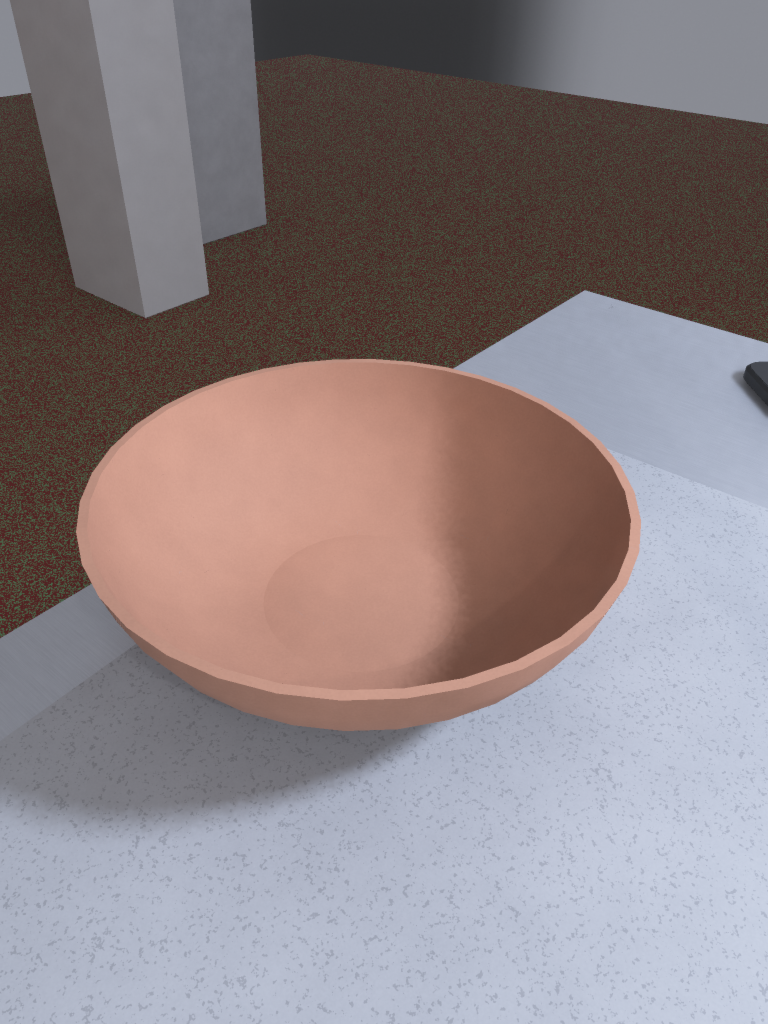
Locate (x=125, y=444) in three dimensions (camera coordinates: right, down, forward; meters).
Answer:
(-0.088, -0.023, 0.263)

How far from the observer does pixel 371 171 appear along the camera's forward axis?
3113mm

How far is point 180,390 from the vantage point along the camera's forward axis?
1672 millimetres

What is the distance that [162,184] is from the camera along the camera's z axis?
1840 millimetres

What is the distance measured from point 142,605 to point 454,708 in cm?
10.4

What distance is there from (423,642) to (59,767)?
4.61 inches

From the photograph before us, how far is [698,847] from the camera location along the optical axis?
209 millimetres

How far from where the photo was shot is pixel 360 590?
28.0cm

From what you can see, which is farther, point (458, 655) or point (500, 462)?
point (500, 462)

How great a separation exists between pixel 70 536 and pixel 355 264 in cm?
134.2

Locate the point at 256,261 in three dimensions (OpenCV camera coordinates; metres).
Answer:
(-0.377, -0.740, 2.293)

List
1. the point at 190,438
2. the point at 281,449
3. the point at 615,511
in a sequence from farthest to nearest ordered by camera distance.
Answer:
the point at 281,449
the point at 190,438
the point at 615,511

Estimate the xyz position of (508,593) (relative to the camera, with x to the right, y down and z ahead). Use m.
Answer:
(0.044, 0.029, 0.274)

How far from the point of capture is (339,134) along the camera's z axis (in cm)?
361.8

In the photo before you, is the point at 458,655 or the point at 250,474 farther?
the point at 250,474

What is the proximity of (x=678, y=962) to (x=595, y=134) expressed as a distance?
4.131 meters

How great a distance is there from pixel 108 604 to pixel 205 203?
238.6 centimetres

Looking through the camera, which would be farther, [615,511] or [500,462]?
[500,462]

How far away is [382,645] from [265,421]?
106 mm

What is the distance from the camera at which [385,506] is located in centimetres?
31.5

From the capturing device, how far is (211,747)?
23.1 cm

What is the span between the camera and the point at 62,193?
6.343 ft

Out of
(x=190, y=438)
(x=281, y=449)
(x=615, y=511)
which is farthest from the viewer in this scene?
(x=281, y=449)
